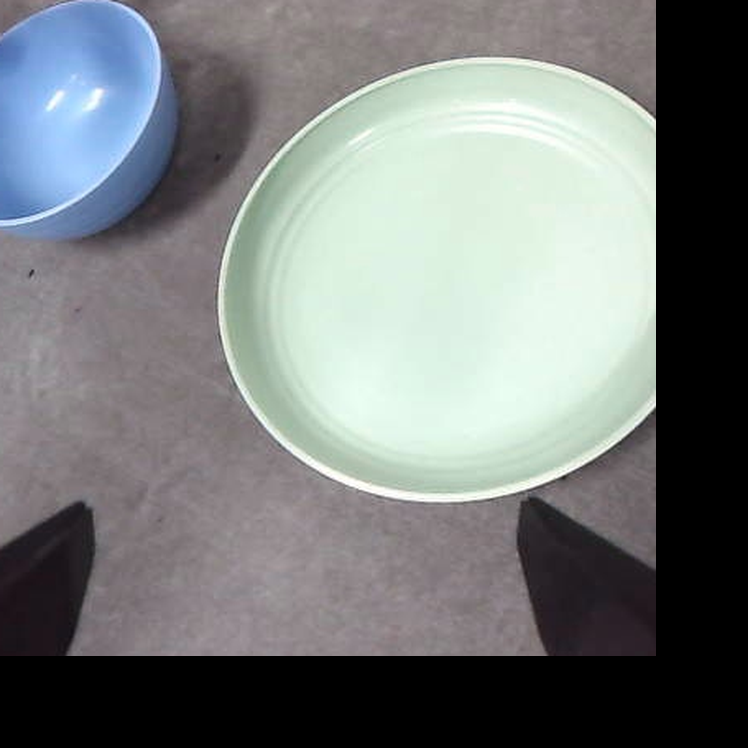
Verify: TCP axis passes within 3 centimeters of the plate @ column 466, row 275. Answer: No
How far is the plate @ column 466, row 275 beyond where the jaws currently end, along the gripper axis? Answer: Close to 20.8 centimeters.
